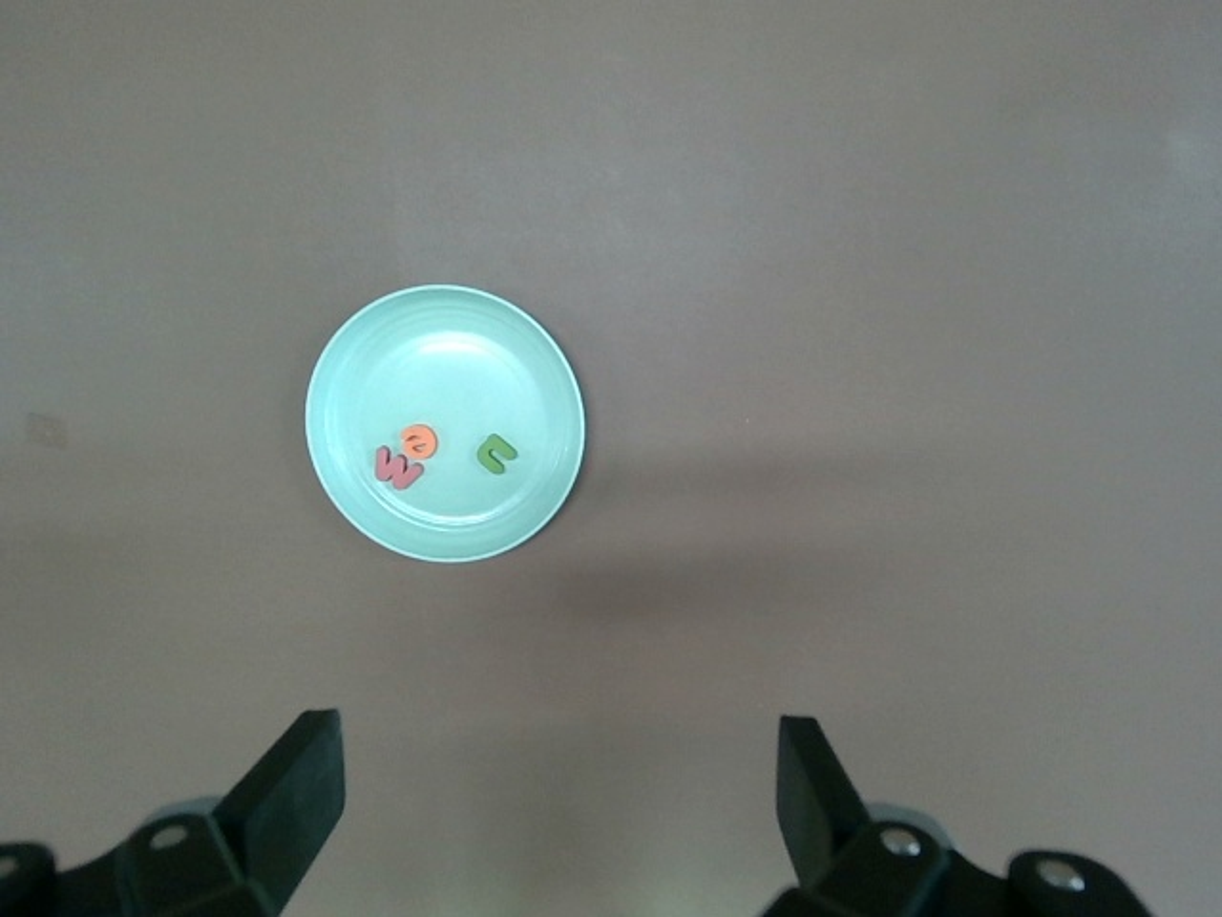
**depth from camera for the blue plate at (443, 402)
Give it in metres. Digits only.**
0.542

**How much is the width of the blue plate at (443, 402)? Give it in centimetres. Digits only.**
19.8

